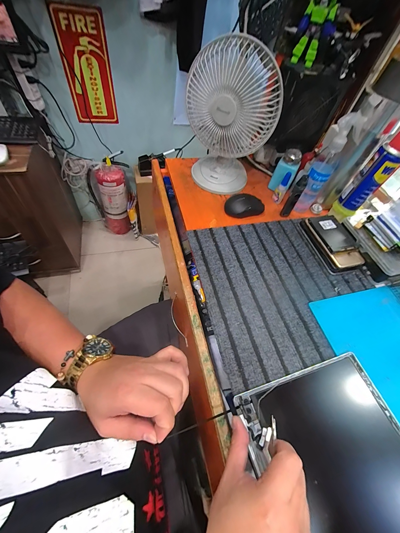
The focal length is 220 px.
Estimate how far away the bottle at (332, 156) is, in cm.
50.0
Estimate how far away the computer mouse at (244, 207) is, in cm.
54.9
